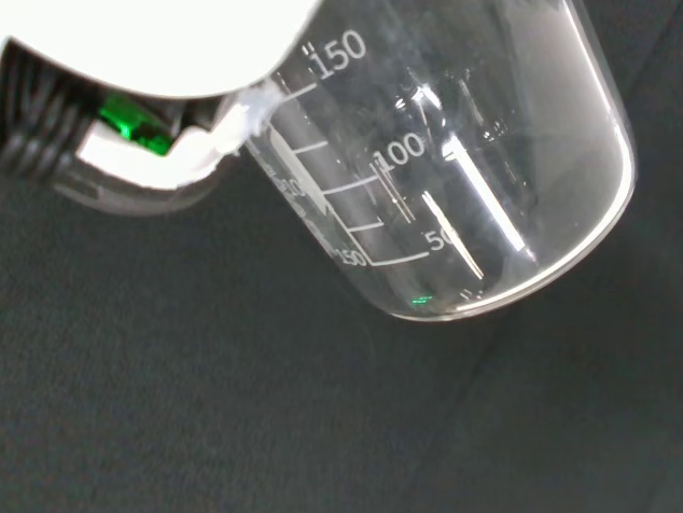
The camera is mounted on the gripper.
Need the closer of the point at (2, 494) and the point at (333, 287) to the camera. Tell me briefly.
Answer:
The point at (2, 494) is closer to the camera.
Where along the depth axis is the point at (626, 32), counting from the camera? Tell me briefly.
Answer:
Close to 357 millimetres.
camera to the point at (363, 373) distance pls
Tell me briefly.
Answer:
Roughly 331 millimetres from the viewpoint.
